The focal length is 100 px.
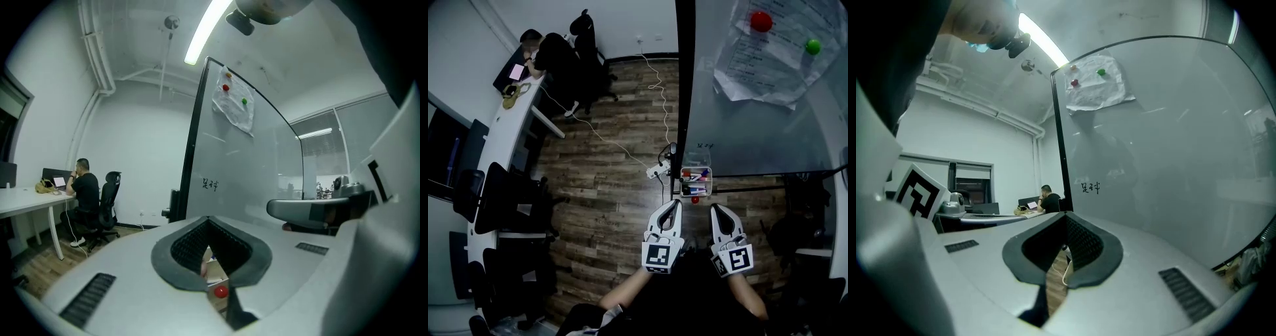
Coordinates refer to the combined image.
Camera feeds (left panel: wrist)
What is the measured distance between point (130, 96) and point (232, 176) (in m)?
2.748

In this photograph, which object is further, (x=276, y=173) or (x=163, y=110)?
(x=163, y=110)

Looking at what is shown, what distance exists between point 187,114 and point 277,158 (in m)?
2.354

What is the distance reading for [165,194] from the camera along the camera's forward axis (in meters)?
1.839

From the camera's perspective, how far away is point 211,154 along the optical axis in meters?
0.269

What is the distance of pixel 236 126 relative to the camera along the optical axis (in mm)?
328

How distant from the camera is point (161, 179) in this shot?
1.840m

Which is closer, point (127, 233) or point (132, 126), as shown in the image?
point (127, 233)

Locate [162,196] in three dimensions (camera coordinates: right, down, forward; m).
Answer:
(-0.941, 0.577, 1.809)

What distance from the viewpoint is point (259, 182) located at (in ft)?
1.228

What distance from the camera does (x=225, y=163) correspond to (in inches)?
11.46

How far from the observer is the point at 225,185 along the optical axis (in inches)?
11.31

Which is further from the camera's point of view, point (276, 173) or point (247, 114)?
point (276, 173)

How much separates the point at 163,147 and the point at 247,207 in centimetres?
199.4

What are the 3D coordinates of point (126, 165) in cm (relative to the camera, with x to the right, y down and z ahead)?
(-154.2, -4.4, 150.9)

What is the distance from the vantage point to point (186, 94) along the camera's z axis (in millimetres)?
2174

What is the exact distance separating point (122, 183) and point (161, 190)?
74.6cm

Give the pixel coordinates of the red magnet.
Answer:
(221, 292)
